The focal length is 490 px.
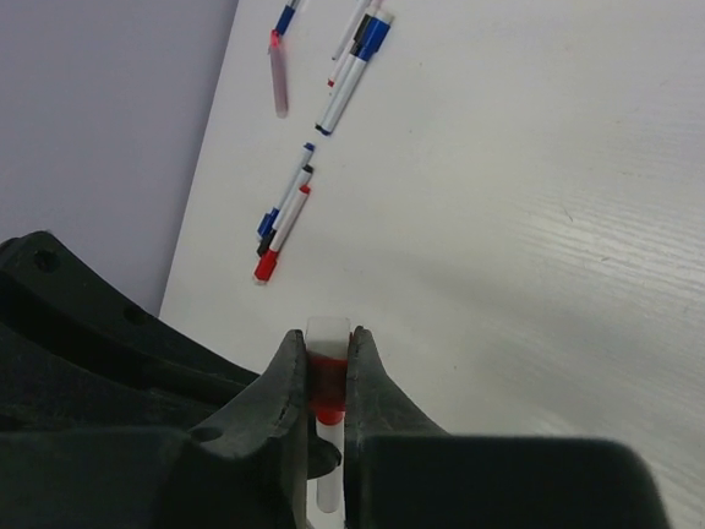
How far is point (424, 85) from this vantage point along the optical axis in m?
0.353

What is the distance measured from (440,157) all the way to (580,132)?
96mm

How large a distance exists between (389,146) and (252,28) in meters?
0.332

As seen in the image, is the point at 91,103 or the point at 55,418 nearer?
the point at 55,418

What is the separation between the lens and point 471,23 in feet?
1.074

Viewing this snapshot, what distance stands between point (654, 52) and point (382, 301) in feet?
0.703

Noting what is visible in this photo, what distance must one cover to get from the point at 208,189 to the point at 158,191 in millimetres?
101

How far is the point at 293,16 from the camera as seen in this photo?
0.520m

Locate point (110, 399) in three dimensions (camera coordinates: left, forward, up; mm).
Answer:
(72, 142, -41)

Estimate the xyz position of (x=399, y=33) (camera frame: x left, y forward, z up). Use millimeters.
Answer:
(-37, 383, 181)

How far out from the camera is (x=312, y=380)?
13.7cm

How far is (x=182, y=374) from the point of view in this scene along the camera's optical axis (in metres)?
0.158

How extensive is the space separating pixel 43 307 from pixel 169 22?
57.3 centimetres

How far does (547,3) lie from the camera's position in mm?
285

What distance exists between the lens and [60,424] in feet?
0.433

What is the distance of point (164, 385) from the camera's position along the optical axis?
0.512ft

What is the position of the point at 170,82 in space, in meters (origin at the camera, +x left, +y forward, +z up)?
(0.237, 0.632, 0.237)

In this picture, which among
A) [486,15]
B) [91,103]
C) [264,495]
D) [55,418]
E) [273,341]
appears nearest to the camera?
[264,495]

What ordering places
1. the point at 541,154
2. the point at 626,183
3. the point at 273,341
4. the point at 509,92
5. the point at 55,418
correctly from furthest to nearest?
the point at 273,341 > the point at 509,92 > the point at 541,154 > the point at 626,183 > the point at 55,418

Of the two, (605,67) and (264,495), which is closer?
(264,495)

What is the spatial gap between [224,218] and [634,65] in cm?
44.5

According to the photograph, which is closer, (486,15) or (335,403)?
(335,403)

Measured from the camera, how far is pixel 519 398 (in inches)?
10.17
